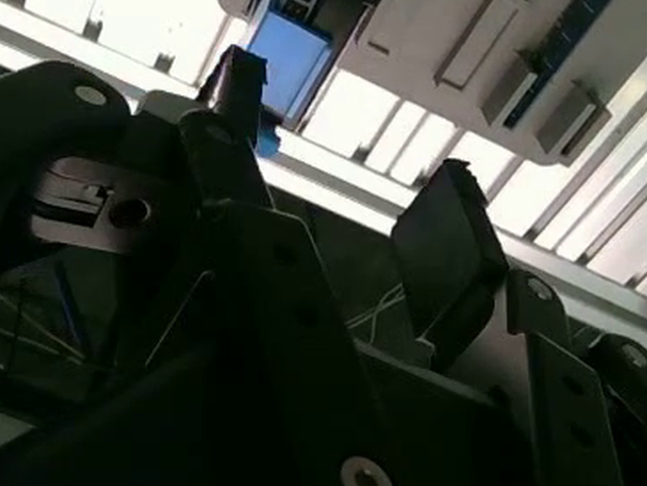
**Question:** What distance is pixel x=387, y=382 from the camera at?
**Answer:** 9.3 cm.

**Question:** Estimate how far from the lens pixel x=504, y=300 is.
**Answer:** 12.2 cm.

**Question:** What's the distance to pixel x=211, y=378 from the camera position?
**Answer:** 8.0 cm.

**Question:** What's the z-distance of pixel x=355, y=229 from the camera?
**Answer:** 147.2 cm.

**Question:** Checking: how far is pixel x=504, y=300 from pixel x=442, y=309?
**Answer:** 1.4 cm.

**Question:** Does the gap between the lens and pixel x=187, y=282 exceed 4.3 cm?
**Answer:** Yes.

